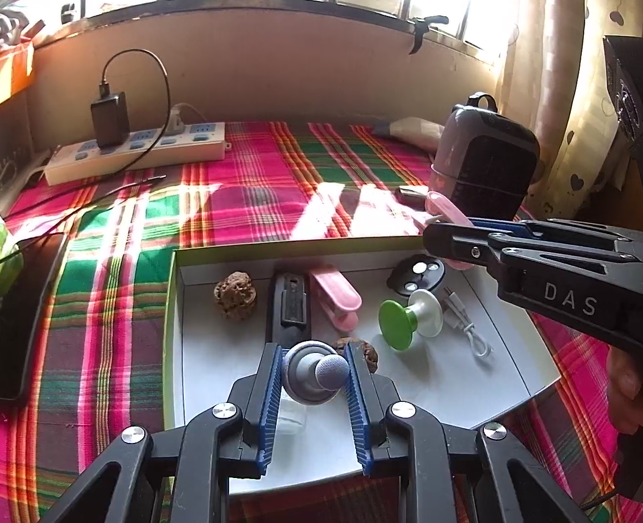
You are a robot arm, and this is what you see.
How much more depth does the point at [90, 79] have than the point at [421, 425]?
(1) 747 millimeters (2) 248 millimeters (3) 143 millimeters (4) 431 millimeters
2
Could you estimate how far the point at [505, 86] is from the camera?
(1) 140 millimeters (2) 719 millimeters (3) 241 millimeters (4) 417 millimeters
4
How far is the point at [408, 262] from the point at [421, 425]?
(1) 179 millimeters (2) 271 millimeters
1
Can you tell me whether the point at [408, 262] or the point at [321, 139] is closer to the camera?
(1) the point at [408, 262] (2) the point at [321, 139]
1
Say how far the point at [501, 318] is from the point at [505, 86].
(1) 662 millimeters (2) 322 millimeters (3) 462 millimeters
3
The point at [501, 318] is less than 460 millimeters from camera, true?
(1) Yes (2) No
1
